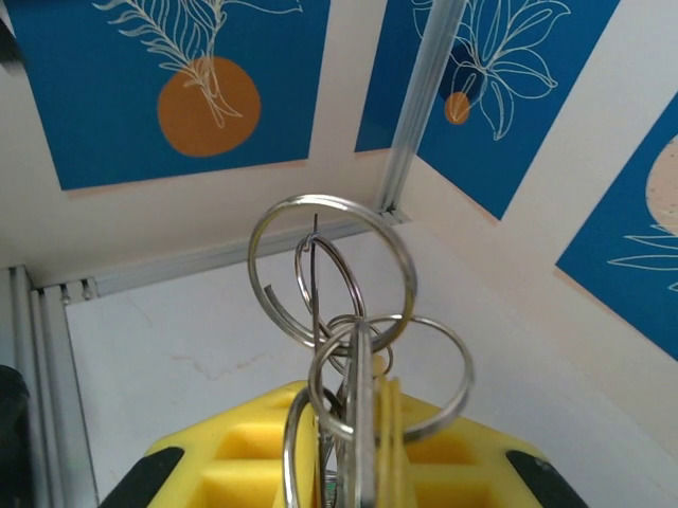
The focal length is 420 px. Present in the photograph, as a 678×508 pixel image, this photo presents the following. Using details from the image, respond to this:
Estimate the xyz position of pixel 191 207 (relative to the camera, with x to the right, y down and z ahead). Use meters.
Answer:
(-0.260, -0.082, 0.742)

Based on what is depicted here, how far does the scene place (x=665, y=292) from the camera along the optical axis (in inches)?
22.25

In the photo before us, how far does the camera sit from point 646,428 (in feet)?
2.05

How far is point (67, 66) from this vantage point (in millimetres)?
507

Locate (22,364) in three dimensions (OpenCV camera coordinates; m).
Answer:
(-0.405, 0.143, 0.532)

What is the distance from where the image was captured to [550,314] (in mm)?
721

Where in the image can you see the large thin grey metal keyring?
(328, 199)

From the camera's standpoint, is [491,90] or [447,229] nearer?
[491,90]

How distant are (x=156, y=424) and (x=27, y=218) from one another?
1.181 feet

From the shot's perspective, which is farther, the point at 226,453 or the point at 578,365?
the point at 578,365

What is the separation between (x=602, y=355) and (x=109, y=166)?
32.14 inches

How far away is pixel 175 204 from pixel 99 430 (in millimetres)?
373

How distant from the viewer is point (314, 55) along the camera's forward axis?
0.68 metres

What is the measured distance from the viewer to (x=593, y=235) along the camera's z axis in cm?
63.1

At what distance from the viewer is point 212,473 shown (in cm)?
5.8

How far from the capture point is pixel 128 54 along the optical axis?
534 mm

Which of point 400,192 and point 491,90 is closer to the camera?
point 491,90

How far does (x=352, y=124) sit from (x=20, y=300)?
24.63 inches
